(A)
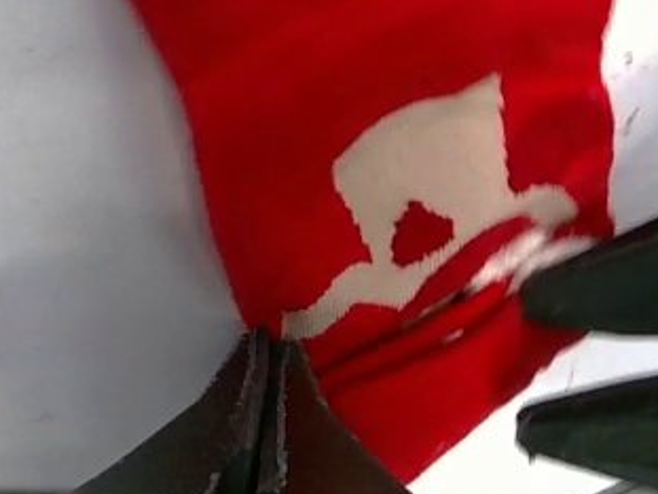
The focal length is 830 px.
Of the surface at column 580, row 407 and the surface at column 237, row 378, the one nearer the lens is the surface at column 237, row 378.
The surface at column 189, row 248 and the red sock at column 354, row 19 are 4.7 centimetres apart.
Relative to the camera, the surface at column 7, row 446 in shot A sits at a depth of 13.6 centimetres.
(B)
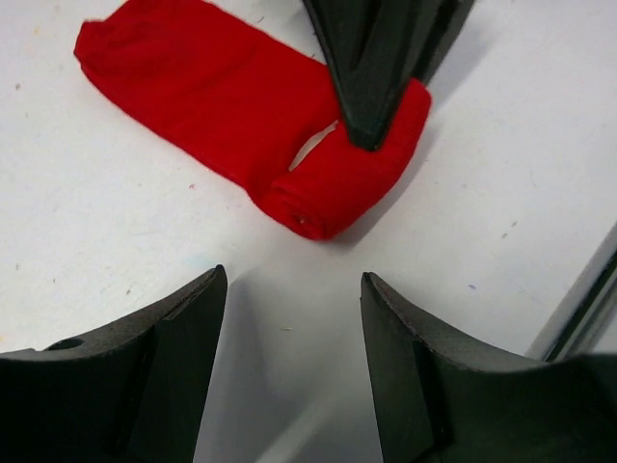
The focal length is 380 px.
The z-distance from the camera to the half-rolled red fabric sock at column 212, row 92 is 20.0 centimetres.
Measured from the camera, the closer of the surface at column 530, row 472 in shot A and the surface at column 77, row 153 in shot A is the surface at column 77, row 153 in shot A.
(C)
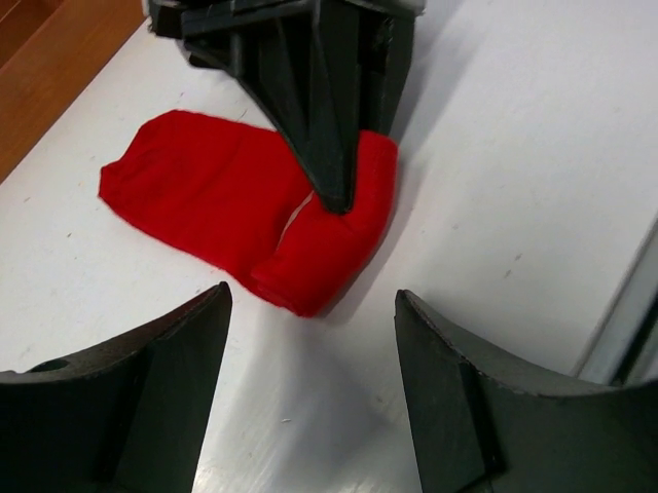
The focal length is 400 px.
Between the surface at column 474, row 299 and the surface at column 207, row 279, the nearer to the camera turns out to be the surface at column 474, row 299.
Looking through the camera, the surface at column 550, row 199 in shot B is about 17.4 centimetres away.
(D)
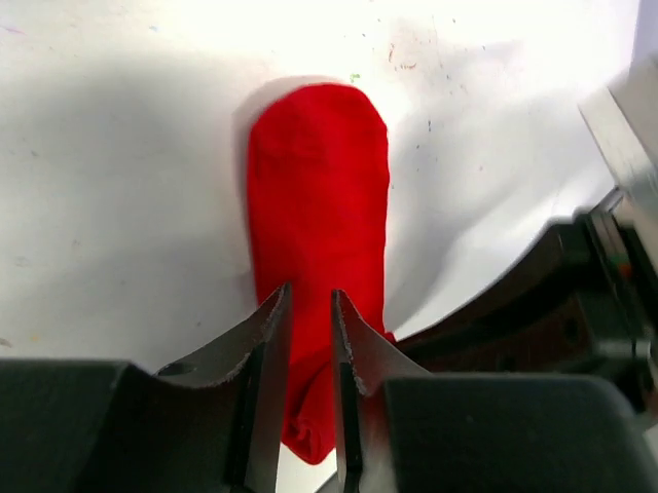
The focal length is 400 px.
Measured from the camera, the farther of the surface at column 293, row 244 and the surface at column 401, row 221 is the surface at column 401, row 221.
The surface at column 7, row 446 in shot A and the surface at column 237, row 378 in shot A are 4.6 centimetres apart.
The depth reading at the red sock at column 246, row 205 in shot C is 21.5 centimetres.
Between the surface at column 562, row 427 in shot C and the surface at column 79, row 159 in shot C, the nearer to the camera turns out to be the surface at column 562, row 427 in shot C.
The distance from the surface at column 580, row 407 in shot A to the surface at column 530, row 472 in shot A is 8.1 centimetres.
